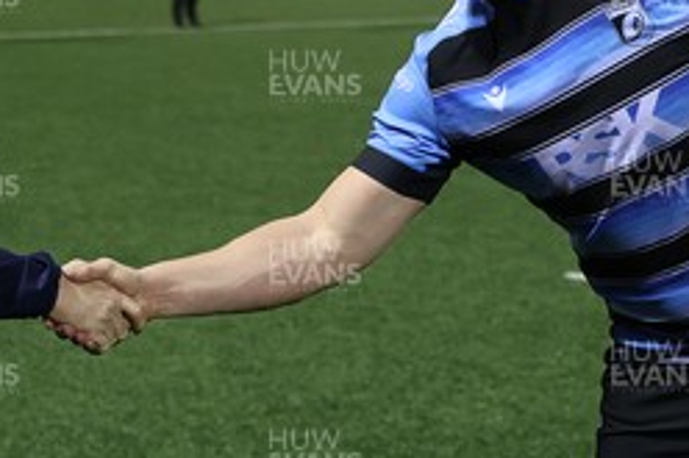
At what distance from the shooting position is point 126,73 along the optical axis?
20.2 metres

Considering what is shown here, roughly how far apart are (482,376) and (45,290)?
476 centimetres

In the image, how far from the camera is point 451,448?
6958mm

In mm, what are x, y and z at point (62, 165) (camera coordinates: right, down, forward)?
(-2126, -482, 13719)

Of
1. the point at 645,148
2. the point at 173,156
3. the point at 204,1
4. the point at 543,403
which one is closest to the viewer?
the point at 645,148

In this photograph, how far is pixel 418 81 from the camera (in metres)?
3.78

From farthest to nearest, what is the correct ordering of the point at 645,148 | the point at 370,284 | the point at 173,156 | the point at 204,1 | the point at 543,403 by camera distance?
the point at 204,1, the point at 173,156, the point at 370,284, the point at 543,403, the point at 645,148

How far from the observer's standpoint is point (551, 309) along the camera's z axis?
9.26 m

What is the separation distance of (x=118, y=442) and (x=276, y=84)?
12517 millimetres

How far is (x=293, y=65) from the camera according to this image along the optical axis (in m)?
21.7

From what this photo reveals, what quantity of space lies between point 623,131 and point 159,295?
111 cm

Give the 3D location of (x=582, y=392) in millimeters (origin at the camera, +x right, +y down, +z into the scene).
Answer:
(1013, 699, 7786)

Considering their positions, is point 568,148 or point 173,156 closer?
point 568,148

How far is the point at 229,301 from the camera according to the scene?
13.4 feet

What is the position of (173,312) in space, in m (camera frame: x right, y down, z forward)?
(-0.38, 0.18, 4.03)

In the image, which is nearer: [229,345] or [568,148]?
[568,148]

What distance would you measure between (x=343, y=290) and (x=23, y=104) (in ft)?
27.6

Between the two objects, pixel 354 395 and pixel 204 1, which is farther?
pixel 204 1

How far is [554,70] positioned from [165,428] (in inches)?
155

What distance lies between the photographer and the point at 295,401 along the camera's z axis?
24.7 feet

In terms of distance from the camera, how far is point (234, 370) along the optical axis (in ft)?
26.4

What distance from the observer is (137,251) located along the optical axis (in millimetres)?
10670

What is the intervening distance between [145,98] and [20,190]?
18.0 feet
